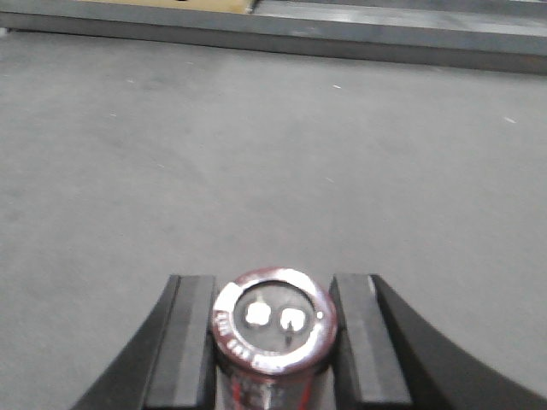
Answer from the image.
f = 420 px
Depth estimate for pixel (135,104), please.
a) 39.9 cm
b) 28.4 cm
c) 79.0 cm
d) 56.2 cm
c
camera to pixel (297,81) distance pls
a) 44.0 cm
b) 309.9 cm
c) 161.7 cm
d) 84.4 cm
d
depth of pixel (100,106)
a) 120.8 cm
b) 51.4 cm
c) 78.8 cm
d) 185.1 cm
c
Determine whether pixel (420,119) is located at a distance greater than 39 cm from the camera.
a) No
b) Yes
b
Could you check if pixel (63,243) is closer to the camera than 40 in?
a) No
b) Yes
b
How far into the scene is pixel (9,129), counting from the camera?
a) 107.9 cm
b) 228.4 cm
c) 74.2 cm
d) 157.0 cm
c
